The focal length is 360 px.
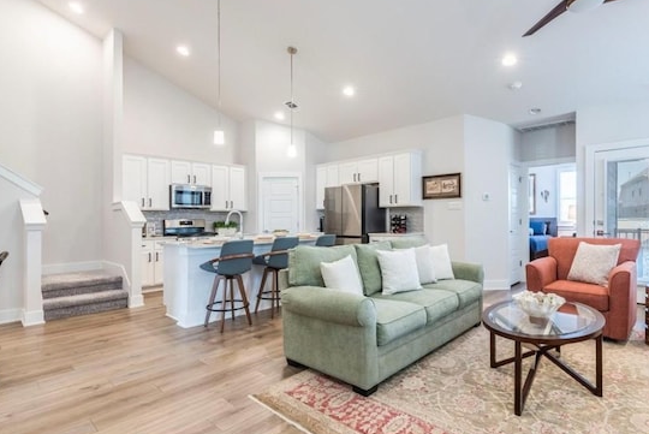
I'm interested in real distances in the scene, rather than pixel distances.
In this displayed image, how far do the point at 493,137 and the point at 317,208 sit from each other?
142 inches

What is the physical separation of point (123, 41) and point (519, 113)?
6.42 metres

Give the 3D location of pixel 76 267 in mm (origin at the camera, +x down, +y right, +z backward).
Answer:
(796, -3928, -5855)

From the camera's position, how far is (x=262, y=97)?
20.9 ft

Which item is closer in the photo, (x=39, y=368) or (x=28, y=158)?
(x=39, y=368)

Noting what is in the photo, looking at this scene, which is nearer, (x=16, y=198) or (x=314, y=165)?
(x=16, y=198)

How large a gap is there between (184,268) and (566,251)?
14.4 ft

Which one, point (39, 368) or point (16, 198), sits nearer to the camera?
point (39, 368)

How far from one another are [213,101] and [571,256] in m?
6.50

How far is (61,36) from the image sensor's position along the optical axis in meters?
5.64

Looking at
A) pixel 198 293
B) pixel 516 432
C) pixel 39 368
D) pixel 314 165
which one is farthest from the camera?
pixel 314 165

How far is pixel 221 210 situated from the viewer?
7.14 meters

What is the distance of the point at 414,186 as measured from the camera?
5949 mm

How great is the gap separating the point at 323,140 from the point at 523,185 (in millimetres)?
4052

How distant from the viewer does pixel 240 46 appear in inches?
201

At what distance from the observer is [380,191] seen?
632 cm

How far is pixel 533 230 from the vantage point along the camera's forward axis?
8.44 m

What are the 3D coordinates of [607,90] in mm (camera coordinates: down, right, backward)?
(-1663, 3732, -4498)

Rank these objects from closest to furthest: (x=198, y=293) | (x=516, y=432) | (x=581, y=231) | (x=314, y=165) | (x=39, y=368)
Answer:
(x=516, y=432), (x=39, y=368), (x=198, y=293), (x=581, y=231), (x=314, y=165)

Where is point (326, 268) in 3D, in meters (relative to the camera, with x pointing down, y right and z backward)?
(0.42, 0.02, -2.95)

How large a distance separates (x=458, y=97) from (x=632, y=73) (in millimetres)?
2027

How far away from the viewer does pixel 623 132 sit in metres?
4.74

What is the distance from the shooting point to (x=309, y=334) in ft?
9.03
